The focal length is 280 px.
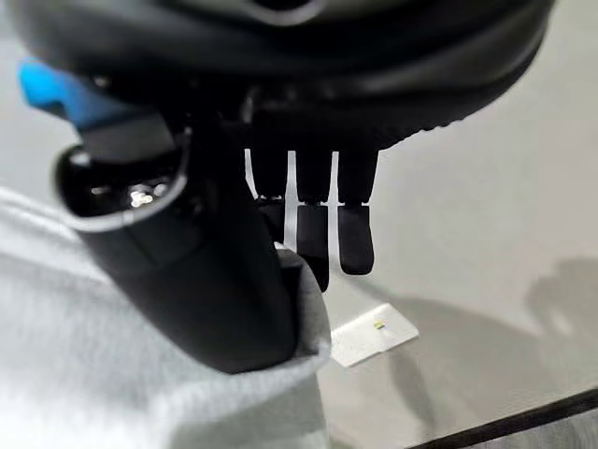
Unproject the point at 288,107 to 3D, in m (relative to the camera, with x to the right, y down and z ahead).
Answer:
(-0.002, -0.028, 0.063)

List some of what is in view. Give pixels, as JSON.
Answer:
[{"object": "small white label", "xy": [374, 335]}]

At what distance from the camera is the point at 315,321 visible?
0.306ft

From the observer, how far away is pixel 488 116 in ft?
0.998

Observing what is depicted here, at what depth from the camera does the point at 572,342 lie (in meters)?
0.420

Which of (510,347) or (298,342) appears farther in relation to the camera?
(510,347)

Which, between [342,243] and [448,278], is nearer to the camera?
[342,243]

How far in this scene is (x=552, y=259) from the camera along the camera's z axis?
36.5 cm

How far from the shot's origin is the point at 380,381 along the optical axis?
0.529 meters

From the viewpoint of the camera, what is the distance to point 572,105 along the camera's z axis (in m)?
0.283

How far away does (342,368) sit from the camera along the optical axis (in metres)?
0.531

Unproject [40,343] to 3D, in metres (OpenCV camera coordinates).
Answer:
(-0.111, 0.047, 0.120)

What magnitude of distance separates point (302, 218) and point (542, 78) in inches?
12.27

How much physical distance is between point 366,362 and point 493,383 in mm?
220

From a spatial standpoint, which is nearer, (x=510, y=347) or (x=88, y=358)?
(x=88, y=358)

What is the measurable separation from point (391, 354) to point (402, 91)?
51.5 cm

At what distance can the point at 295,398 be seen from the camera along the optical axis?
9.2 cm

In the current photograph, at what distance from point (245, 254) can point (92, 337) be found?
9.2cm
